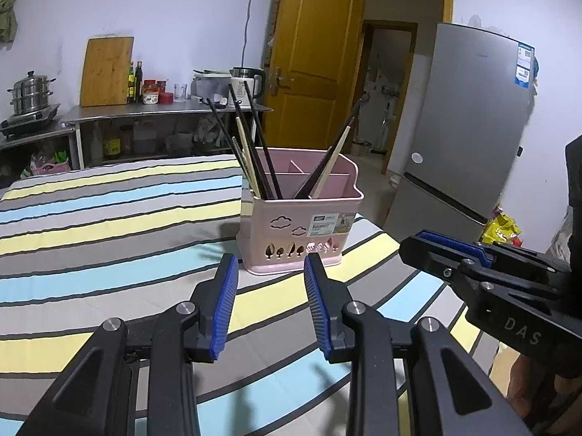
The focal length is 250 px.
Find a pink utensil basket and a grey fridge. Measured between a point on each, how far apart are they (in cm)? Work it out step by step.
Pink utensil basket: pixel (276, 234), depth ≈ 29.9 cm
Grey fridge: pixel (474, 113), depth ≈ 74.1 cm
Difference in the image plane ≈ 90.9 cm
Depth difference = 74.1 - 29.9 = 44.2 cm
Total distance = √(difference in the image plane² + depth difference²) = √(90.9² + 44.2²) = 101.1 cm
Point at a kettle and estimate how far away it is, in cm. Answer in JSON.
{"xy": [240, 74], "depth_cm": 129.5}
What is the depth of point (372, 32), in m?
2.808
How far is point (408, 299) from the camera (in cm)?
29.7
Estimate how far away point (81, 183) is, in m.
0.441
